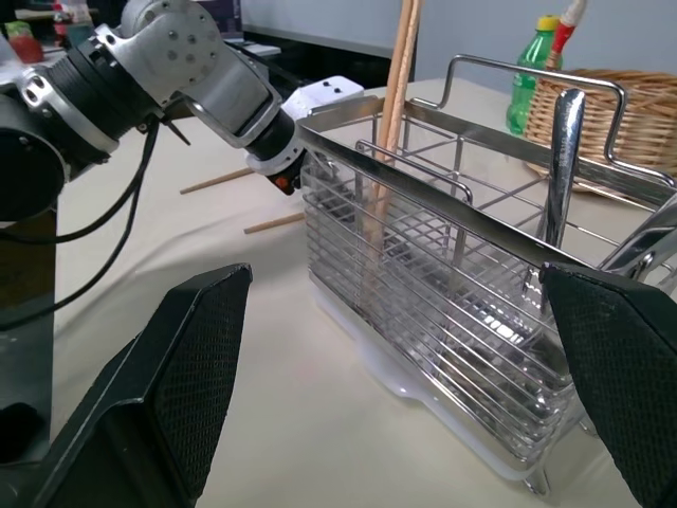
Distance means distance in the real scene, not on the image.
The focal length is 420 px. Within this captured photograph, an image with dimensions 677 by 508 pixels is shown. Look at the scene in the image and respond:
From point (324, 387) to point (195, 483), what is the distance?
0.684 ft

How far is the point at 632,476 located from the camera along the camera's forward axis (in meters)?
0.069

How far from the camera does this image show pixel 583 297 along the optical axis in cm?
8.3

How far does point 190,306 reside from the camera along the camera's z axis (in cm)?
7.1

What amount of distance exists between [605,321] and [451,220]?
0.098m

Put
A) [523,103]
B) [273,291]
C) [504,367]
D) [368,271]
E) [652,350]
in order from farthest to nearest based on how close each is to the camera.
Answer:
[523,103] > [273,291] > [368,271] > [504,367] > [652,350]

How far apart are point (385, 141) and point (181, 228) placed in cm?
24.1

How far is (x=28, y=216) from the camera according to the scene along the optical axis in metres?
0.252

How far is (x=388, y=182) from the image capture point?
195mm

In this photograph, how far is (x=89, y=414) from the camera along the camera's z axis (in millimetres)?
55

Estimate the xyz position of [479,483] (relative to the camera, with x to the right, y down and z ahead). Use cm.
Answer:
(7.7, 12.2, 22.0)

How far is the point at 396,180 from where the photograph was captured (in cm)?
18.9

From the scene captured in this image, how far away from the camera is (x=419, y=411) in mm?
255

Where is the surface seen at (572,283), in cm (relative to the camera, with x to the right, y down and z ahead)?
(5.0, 0.6, 8.8)

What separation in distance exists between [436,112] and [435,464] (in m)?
0.203

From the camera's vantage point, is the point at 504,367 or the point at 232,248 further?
the point at 232,248

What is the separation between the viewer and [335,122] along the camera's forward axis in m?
0.271

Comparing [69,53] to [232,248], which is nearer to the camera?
[69,53]

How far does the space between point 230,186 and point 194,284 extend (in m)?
0.428

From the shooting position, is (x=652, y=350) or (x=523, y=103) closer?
(x=652, y=350)

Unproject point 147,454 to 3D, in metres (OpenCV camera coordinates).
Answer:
(-0.027, 0.029, 0.059)

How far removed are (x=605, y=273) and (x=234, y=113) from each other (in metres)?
0.274

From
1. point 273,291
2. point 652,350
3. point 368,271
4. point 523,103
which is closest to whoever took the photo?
point 652,350
